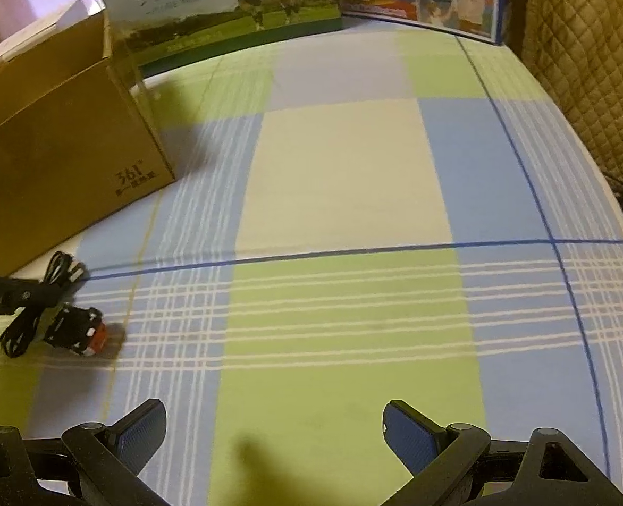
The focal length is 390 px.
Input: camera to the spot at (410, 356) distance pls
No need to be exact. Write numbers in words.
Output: twenty-one centimetres
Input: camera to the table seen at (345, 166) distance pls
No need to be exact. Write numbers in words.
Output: thirty-one centimetres
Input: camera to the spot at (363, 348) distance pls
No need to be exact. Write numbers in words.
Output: twenty-two centimetres
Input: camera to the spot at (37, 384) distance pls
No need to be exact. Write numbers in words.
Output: twenty-three centimetres
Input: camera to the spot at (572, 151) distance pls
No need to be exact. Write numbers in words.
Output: twenty-nine centimetres
